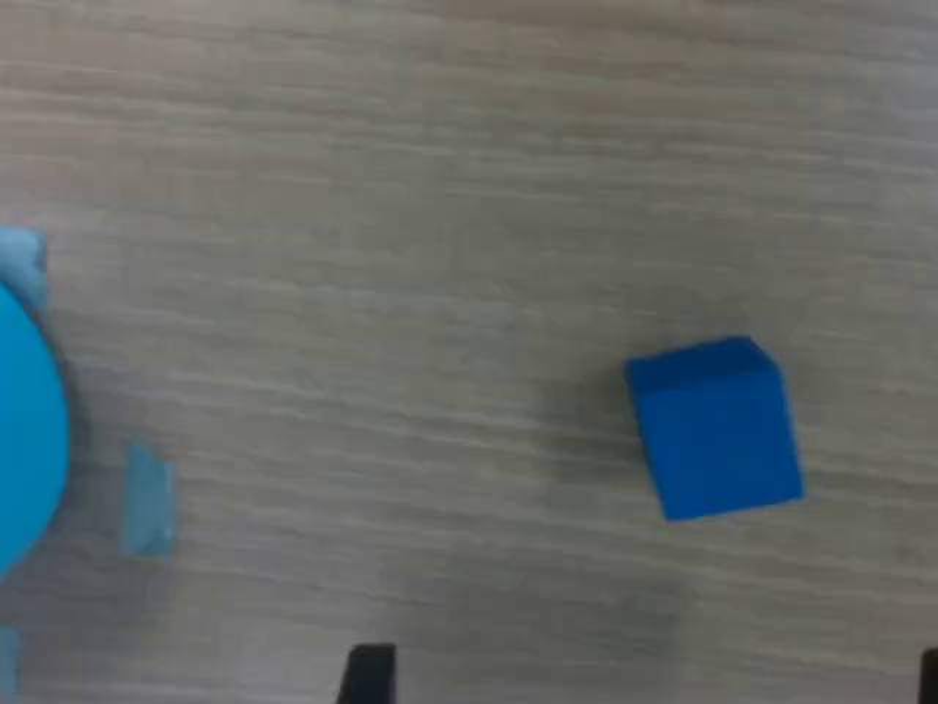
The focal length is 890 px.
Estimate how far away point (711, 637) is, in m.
0.199
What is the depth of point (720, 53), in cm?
16.9
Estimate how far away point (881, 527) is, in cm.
19.0
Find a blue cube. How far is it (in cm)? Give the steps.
Location: (711, 407)
Endpoints: (697, 346), (733, 510)
Apparent size = sqrt((733 - 697)**2 + (510 - 346)**2) = 168 px
Physical size ~ 3.3 cm
Depth = focal length * physical size / apparent size = 890 * 3.3 / 168 = 17.5 cm
